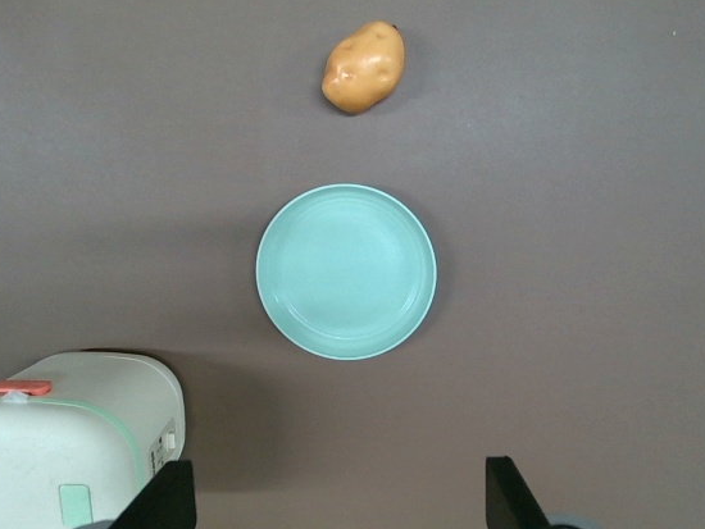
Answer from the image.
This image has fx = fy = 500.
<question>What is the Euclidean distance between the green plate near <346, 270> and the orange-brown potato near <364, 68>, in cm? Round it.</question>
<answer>about 21 cm</answer>
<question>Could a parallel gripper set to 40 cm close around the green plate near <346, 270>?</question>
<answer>yes</answer>
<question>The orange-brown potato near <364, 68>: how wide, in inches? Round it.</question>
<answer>about 4 in</answer>
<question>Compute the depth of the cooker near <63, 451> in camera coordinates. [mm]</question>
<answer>about 427 mm</answer>
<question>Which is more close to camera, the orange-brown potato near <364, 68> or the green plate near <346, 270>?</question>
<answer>the orange-brown potato</answer>
